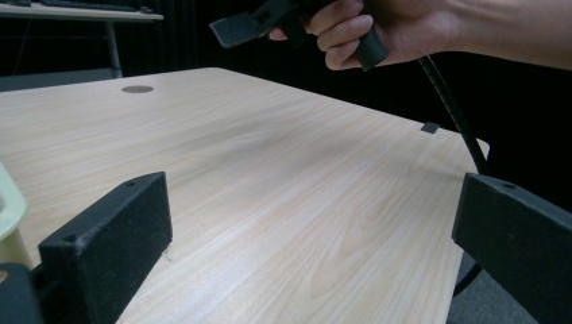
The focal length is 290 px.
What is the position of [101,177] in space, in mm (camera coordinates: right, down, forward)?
(-165, 15, 262)

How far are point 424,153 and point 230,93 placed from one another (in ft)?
1.12

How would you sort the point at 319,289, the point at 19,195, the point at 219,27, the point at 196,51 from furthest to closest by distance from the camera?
the point at 196,51 > the point at 219,27 > the point at 319,289 > the point at 19,195

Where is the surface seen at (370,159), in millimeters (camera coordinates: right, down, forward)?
(101, -2, 346)

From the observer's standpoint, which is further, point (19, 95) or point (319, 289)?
point (19, 95)

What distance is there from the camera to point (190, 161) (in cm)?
30.4

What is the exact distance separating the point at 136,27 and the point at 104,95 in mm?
1764

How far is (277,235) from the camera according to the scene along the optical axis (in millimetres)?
217

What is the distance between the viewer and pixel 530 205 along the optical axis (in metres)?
0.07

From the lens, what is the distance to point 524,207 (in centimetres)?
7.3

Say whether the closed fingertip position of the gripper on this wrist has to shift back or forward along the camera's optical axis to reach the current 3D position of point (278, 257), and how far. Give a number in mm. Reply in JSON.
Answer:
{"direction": "forward", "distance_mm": 86}

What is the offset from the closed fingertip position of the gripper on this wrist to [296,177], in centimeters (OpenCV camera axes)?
(0.1, 0.9, 18.2)

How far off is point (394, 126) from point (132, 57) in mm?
2071

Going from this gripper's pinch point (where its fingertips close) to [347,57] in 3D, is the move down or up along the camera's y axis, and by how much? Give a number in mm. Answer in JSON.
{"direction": "up", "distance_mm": 98}

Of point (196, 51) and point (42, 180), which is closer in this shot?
point (42, 180)

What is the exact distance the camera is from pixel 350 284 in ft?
0.60

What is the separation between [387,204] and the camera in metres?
0.27

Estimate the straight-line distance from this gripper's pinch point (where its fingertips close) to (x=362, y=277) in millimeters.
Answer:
110

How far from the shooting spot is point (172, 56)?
6.341 ft

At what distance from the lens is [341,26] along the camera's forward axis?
0.798ft

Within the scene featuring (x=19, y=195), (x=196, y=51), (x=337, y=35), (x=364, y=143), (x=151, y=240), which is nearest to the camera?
(x=151, y=240)

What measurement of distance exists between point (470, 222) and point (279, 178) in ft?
0.69

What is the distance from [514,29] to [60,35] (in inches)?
100.28

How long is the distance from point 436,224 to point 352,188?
78 millimetres

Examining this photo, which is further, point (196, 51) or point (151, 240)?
point (196, 51)

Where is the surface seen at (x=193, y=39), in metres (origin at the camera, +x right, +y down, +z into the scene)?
(-0.580, -0.775, 1.855)

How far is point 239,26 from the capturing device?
0.907 feet
